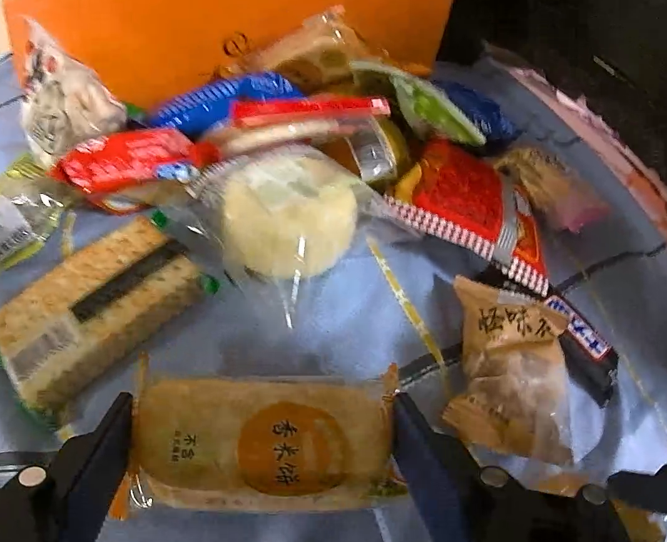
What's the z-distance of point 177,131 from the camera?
15.2 cm
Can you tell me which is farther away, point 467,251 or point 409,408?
Point 467,251
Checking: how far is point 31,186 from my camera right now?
15.4 cm
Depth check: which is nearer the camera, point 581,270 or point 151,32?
Point 151,32
